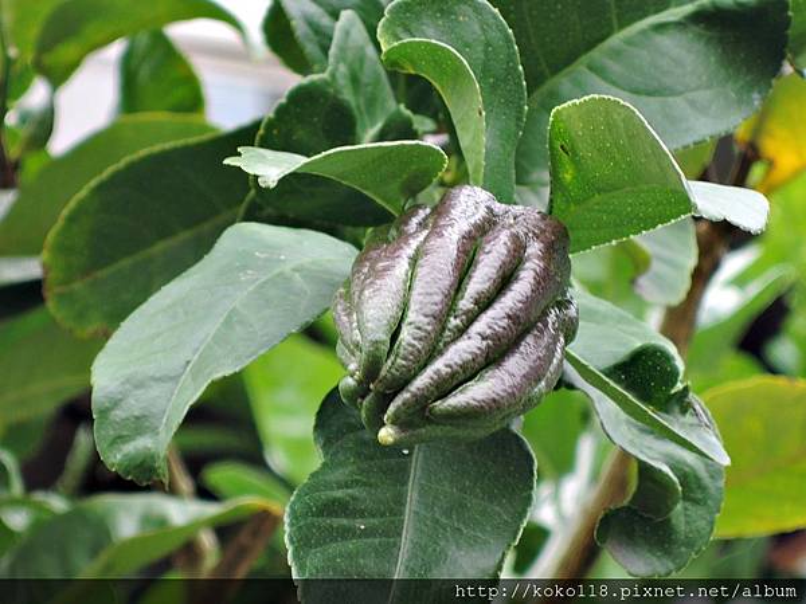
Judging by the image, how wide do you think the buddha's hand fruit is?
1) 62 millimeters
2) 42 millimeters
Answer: 1
